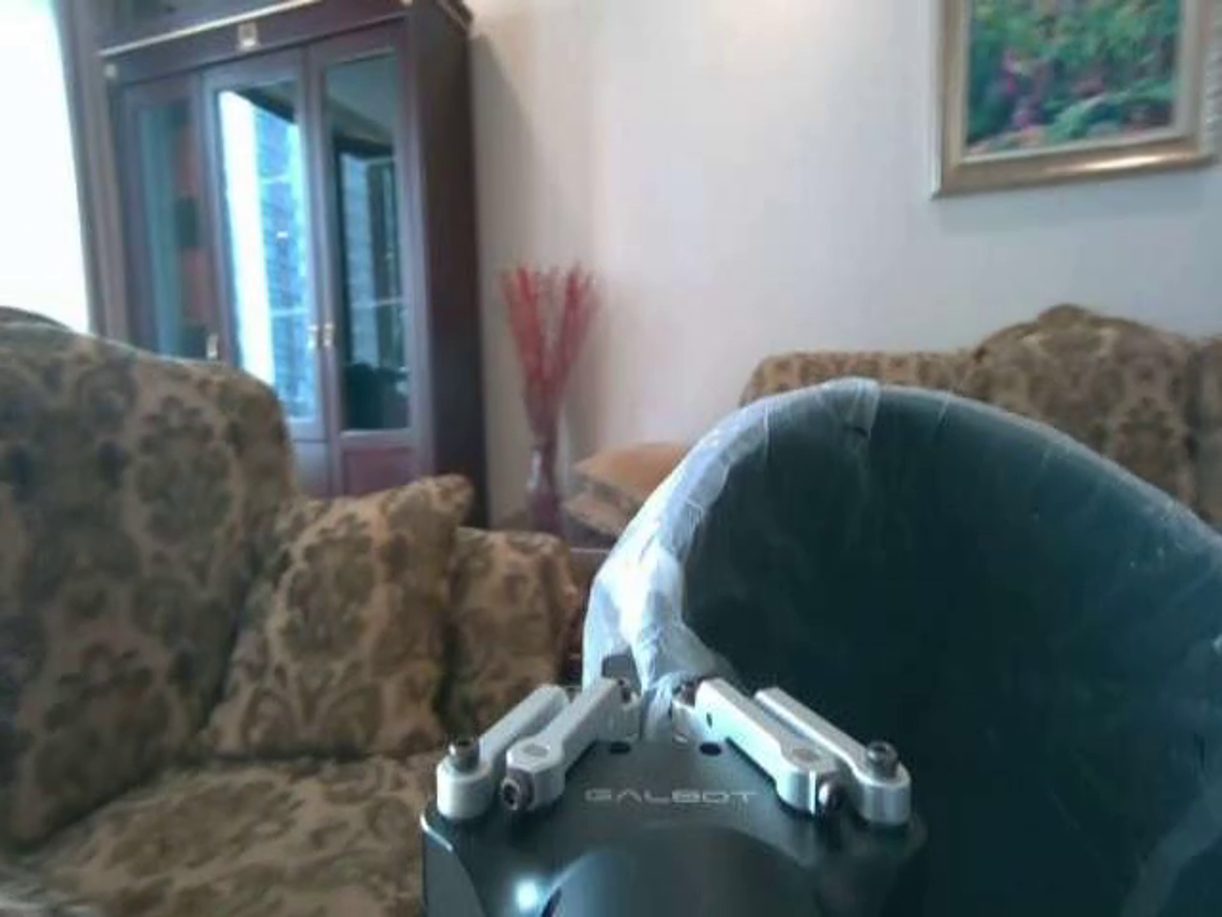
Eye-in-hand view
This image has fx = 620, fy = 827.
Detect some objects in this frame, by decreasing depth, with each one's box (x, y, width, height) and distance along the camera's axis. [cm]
1. red dried branches: [502, 266, 94, 175]; 247.3 cm
2. dark wood cabinet: [99, 0, 386, 514]; 242.6 cm
3. glass vase: [527, 430, 34, 105]; 240.4 cm
4. gold framed painting: [936, 0, 286, 195]; 206.4 cm
5. brown floral cushion: [741, 352, 229, 53]; 192.1 cm
6. brown floral cushion: [968, 306, 229, 200]; 181.0 cm
7. brown floral sofa: [743, 306, 479, 217]; 178.9 cm
8. brown floral cushion: [443, 529, 136, 207]; 112.1 cm
9. brown floral sofa: [0, 311, 577, 606]; 106.7 cm
10. brown floral cushion: [206, 478, 266, 279]; 103.3 cm
11. brown floral cushion: [0, 323, 292, 519]; 103.0 cm
12. brown floral cushion: [38, 755, 399, 162]; 81.2 cm

